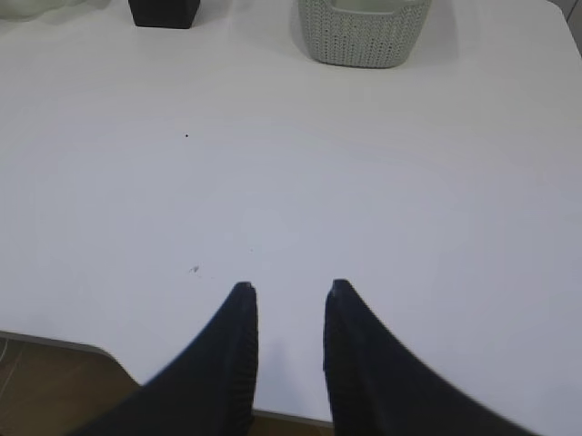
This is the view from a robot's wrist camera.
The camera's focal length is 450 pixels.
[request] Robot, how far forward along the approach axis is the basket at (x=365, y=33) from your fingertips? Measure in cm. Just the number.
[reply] 41.8
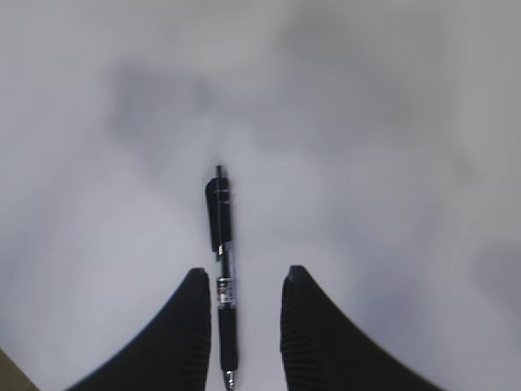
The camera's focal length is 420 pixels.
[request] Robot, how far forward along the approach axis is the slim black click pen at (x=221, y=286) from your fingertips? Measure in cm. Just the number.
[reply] 12.3
